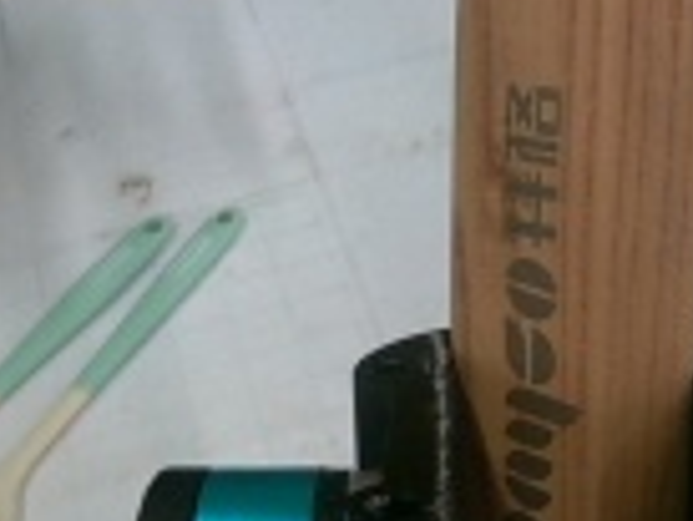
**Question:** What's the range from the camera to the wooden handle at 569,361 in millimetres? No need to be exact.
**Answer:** 88

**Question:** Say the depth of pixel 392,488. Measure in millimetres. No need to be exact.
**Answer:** 80

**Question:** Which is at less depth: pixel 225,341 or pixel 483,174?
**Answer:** pixel 483,174

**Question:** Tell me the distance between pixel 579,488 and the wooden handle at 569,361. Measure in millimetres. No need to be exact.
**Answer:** 11

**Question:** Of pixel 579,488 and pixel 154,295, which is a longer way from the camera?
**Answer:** pixel 154,295

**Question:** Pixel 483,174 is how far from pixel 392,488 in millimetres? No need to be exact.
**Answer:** 27

